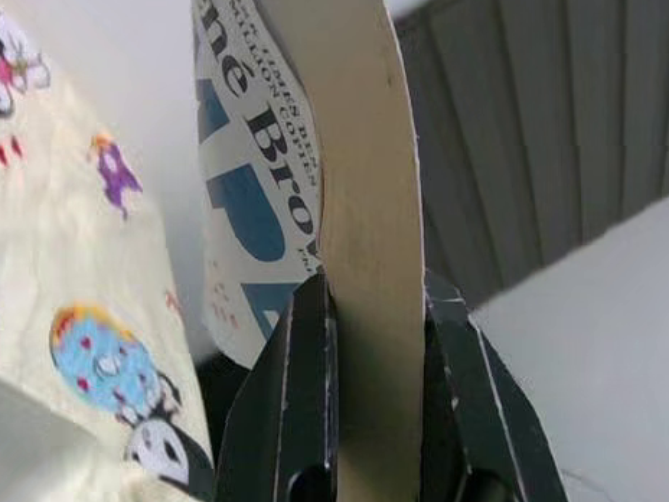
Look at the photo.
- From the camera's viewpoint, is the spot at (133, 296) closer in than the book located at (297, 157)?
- Nope
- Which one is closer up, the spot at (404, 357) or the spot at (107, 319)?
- Closer: the spot at (404, 357)
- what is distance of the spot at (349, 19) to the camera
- Estimated at 82 millimeters.
